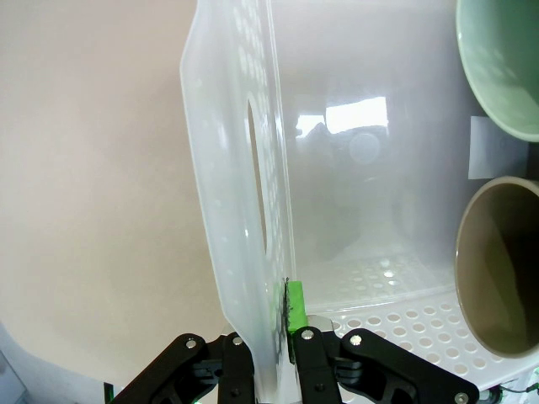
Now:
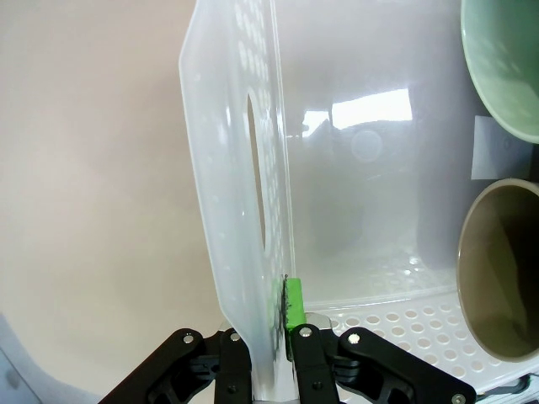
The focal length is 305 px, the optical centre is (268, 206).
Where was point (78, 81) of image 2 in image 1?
[55, 64]
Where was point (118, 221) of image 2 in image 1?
[80, 193]
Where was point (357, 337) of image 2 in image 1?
on the gripper
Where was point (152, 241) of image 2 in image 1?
[108, 212]
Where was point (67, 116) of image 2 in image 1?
[44, 95]
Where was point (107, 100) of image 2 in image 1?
[77, 82]
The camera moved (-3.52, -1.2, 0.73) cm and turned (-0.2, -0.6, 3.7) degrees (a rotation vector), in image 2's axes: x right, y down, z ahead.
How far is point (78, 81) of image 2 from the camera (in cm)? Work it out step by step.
Same point in image 1: (55, 64)
Lens distortion: too large to triangulate
Depth ≈ 15.7 cm
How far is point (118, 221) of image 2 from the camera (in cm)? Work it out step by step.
Same point in image 1: (80, 193)
Lens distortion: too large to triangulate
Depth ≈ 19.0 cm
